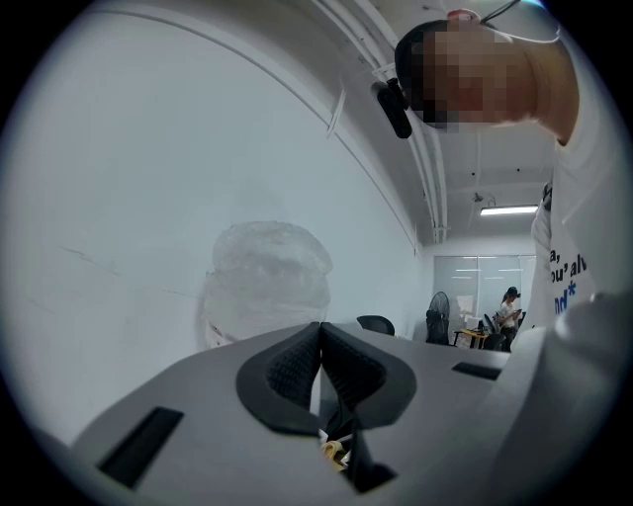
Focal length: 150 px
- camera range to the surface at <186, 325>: 276 mm.
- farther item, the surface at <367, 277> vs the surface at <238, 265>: The surface at <367, 277>.
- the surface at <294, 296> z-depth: 216 mm.
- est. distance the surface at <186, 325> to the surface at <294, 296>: 320 mm.
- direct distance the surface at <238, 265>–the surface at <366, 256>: 850 mm.
